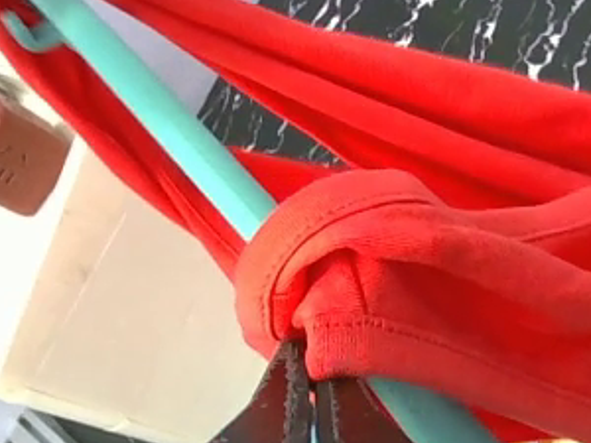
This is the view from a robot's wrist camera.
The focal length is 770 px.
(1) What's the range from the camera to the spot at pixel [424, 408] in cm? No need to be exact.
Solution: 14
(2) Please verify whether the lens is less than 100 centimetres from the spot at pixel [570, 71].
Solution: Yep
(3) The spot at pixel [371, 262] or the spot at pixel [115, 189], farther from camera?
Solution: spot at pixel [115, 189]
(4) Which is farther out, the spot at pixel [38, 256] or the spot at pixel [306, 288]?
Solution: spot at pixel [38, 256]
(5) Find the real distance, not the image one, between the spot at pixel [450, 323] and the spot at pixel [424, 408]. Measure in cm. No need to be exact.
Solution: 2
